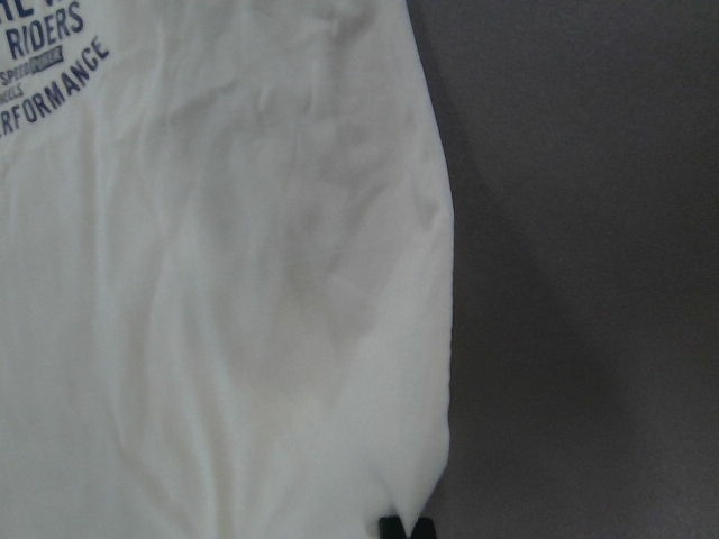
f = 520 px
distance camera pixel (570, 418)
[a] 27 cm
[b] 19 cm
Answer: [b]
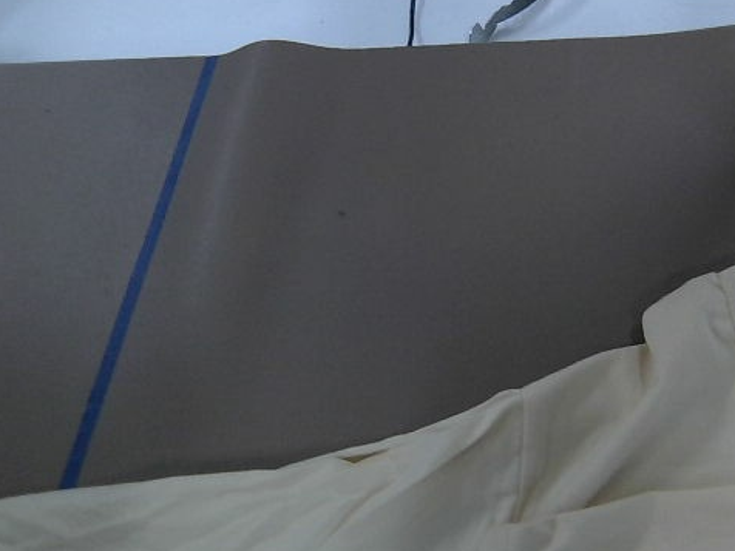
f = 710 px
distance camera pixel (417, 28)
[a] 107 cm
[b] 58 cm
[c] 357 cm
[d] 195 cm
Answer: [b]
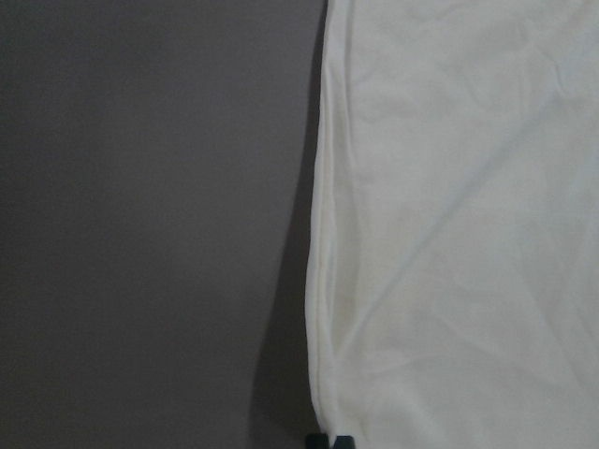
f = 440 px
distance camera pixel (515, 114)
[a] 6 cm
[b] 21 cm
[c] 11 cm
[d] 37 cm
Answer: [b]
